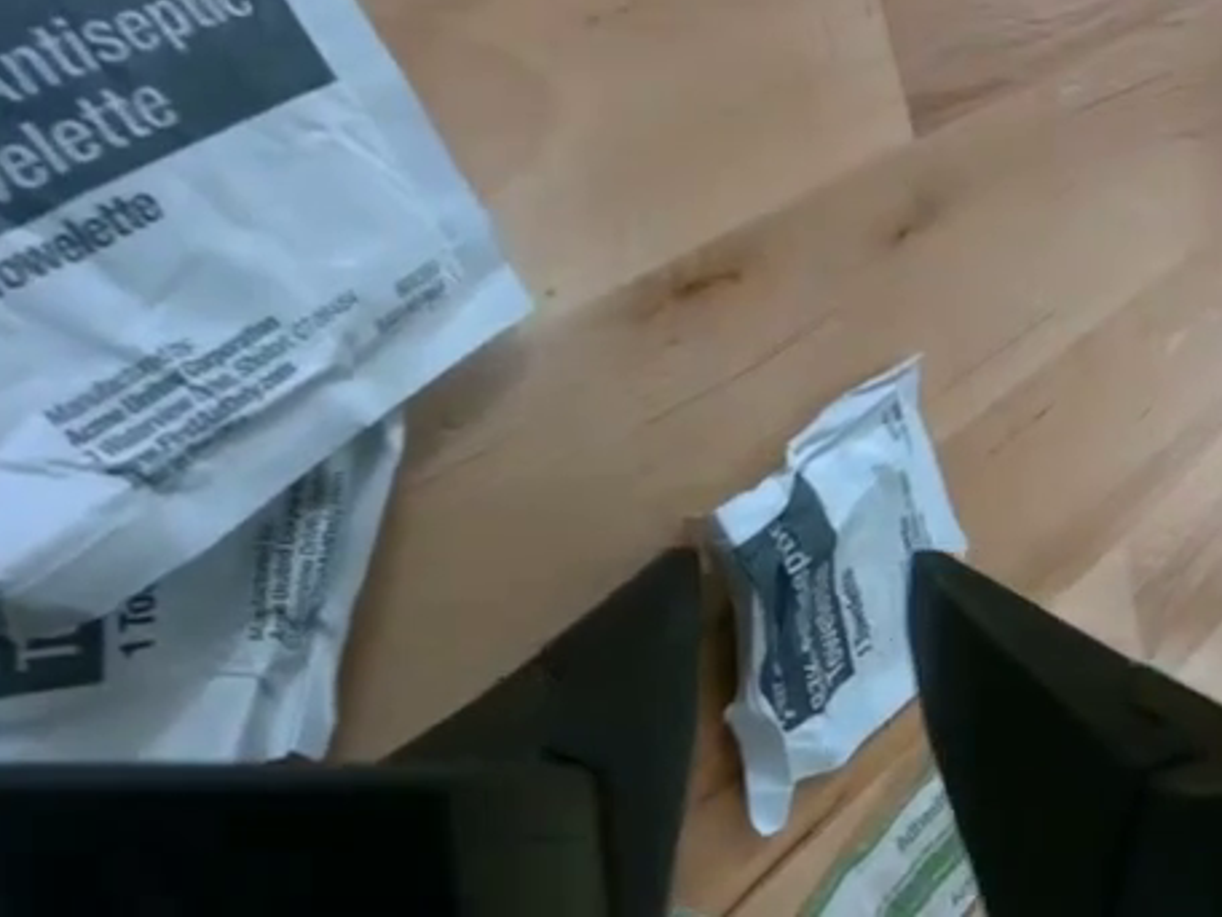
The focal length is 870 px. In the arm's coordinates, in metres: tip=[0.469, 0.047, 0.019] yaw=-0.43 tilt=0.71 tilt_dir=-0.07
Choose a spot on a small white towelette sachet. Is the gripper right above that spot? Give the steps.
Small white towelette sachet: pixel (832, 575)
Going straight down, the gripper lands at: (772, 584)
Error right in the image ≈ 0.011 m
Error up in the image ≈ 0.000 m
Image right, in the arm's axes = (cos(yaw), sin(yaw)) = (cos(-0.43), sin(-0.43)) = (0.909, -0.417)
Image up, in the arm's axes = (-sin(yaw), cos(yaw)) = (0.417, 0.909)
Move = error right × image right + error up × image up = 0.011 × (0.909, -0.417) + 0.000 × (0.417, 0.909) = (0.010, -0.005) m
New position = tip + move = (0.469, 0.047) + (0.010, -0.005) = (0.479, 0.042) m
Distance to move = √(0.010² + (-0.005)²) = 0.011 m
Lined up (within 0.02 m)? 0.011 < 0.02, so yes
